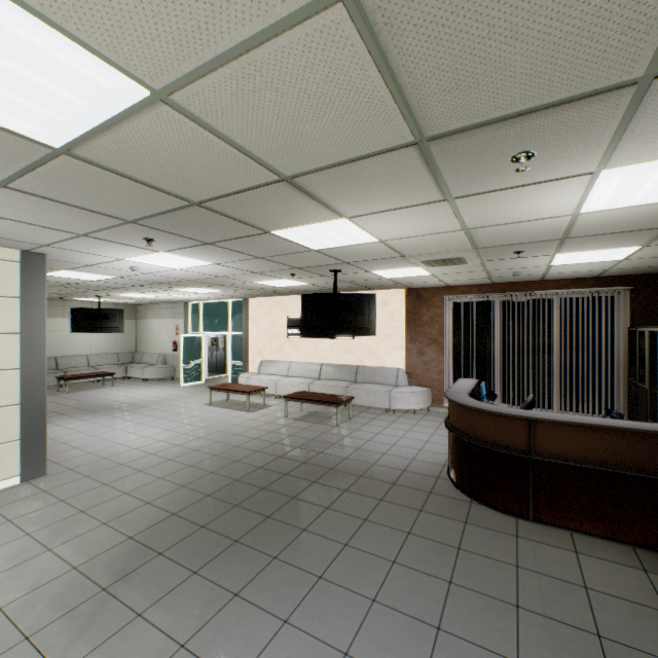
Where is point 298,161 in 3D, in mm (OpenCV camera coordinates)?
(-203, -1117, 2199)

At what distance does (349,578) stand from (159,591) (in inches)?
62.3

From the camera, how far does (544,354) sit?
7.68 meters

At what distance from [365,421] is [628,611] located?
17.8 ft

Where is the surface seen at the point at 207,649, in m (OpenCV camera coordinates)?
(-0.83, 2.17, 2.23)

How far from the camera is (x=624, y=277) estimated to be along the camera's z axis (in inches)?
269

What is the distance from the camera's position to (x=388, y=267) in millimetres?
6008

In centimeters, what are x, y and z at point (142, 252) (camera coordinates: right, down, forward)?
(-272, -112, 480)

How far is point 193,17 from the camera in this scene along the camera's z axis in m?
1.18

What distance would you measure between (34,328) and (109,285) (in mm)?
4044

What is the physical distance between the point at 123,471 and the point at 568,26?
6439mm

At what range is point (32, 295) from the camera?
15.6 ft

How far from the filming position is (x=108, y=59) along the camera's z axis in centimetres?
138

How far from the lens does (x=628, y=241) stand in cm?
418

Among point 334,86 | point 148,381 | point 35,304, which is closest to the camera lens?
point 334,86

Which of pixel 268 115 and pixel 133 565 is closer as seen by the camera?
pixel 268 115

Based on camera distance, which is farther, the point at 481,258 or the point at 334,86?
the point at 481,258

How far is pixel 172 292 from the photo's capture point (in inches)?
396

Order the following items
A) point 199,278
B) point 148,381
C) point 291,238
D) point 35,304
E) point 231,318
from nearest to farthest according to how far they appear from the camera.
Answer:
point 291,238
point 35,304
point 199,278
point 231,318
point 148,381

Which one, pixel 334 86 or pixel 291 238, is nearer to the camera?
pixel 334 86

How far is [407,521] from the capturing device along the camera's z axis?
12.2 ft

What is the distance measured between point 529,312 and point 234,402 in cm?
813

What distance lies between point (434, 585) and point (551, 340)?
6.41m
